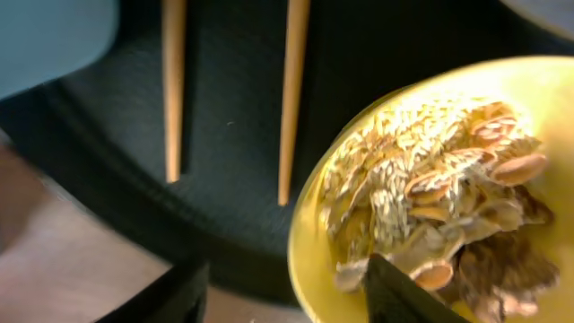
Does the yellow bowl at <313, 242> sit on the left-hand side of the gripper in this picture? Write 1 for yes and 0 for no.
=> 0
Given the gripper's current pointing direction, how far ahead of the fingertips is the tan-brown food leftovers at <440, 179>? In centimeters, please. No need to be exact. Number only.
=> 3
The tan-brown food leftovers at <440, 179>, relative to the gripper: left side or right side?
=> right
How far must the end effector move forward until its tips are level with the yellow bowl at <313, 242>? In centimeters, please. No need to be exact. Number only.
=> 2
